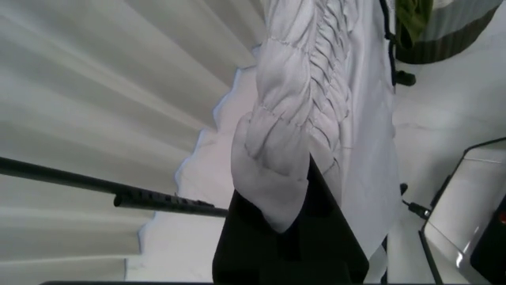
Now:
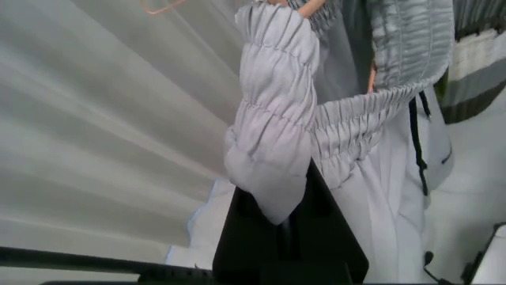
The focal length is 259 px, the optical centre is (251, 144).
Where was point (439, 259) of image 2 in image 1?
[414, 190]
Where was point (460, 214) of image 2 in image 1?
[437, 148]
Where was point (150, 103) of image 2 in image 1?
[126, 45]
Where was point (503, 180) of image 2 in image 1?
[479, 114]
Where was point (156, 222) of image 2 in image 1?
[143, 171]
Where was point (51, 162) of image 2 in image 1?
[24, 107]
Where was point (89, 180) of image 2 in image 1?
[69, 127]
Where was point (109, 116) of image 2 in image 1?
[82, 58]
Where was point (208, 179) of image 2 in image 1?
[194, 129]
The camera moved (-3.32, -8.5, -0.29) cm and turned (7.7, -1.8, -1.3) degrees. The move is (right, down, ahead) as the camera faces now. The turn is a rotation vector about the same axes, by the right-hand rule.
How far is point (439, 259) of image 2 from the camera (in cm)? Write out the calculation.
In image 1: (414, 190)
Lens distortion: small
Without the rotation = (414, 190) rotated by (-7.7, 1.8, 1.3) degrees = (430, 232)
Shift in y = 232 − 259 = -27 px
Pixels from centre = 232 − 144 = 88 px
Depth = (focal length × move down − pixels from centre × move ahead) ÷ shift = (259 × (-8.5) − 88 × (-0.29)) ÷ (-27) = (-2201.5 − (-25.52)) ÷ (-27) = -2175.98 ÷ (-27) = 80.6 cm
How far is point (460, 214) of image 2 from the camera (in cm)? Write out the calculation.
In image 1: (437, 148)
Lens distortion: small
Without the rotation = (437, 148) rotated by (-7.7, 1.8, 1.3) degrees = (452, 188)
Shift in y = 188 − 214 = -26 px
Pixels from centre = 188 − 144 = 44 px
Depth = (focal length × move down − pixels from centre × move ahead) ÷ shift = (259 × (-8.5) − 44 × (-0.29)) ÷ (-26) = (-2201.5 − (-12.76)) ÷ (-26) = -2188.74 ÷ (-26) = 84.2 cm
